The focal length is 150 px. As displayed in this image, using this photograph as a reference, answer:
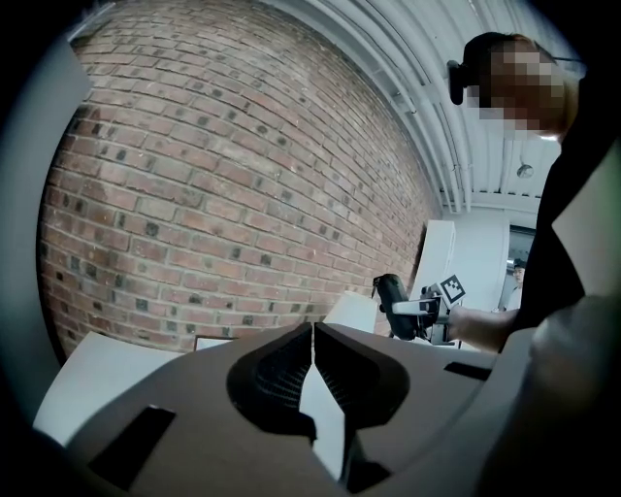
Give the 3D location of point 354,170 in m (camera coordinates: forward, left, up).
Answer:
(0.673, -0.223, 0.397)

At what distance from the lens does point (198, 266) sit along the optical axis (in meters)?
0.381

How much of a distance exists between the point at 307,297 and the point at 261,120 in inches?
28.35

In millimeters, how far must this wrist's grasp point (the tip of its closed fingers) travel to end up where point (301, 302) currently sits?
539

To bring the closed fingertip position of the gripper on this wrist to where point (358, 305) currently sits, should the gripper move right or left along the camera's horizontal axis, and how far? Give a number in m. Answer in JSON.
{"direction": "right", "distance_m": 0.175}

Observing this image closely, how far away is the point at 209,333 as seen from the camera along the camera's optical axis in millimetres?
413

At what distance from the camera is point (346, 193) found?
0.666m

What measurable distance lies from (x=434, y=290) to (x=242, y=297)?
568 millimetres

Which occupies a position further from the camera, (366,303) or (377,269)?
(377,269)

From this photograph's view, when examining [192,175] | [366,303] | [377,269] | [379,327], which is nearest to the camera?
[192,175]

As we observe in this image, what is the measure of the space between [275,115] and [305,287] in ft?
2.292

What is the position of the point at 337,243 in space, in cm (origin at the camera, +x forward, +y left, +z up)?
(67.9, -12.5, 2.5)

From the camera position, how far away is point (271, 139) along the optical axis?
1.426 ft

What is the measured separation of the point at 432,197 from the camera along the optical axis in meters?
1.561

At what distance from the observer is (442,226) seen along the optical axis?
1179 millimetres

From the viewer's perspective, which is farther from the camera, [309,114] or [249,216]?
[309,114]

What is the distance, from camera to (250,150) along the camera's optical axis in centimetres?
40.8

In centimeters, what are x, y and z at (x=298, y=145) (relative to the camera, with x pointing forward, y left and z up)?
(49.2, 4.7, 39.8)

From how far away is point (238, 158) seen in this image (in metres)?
0.393

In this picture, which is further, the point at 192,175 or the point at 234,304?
the point at 234,304

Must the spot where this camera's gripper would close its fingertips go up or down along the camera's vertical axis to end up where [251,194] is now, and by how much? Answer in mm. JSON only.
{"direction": "up", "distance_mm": 228}

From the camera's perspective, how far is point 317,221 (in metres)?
0.598

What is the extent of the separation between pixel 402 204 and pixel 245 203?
1113 mm

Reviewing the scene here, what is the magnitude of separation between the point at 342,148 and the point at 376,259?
68.5 cm

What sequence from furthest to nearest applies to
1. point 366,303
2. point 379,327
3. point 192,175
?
point 379,327 → point 366,303 → point 192,175

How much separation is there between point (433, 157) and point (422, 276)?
1.279 meters

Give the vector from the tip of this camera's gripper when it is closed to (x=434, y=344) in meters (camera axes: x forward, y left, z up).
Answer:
(0.112, -0.255, -0.150)
